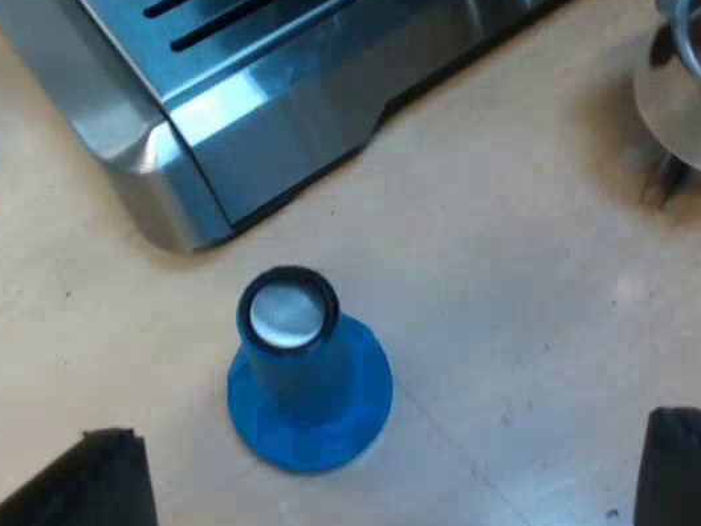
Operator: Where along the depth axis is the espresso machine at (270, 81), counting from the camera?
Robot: The depth of the espresso machine at (270, 81) is 24.2 cm.
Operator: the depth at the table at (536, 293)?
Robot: The table at (536, 293) appears at a camera distance of 26.6 cm.
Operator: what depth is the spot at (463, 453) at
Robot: Measured from the camera, the spot at (463, 453) is 24.4 cm away.
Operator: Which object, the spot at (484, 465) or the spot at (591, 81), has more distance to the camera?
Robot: Of the spot at (484, 465) and the spot at (591, 81), the more remote from the camera is the spot at (591, 81).
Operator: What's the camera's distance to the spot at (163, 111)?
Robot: Seen from the camera, the spot at (163, 111) lies at a depth of 23.5 cm.
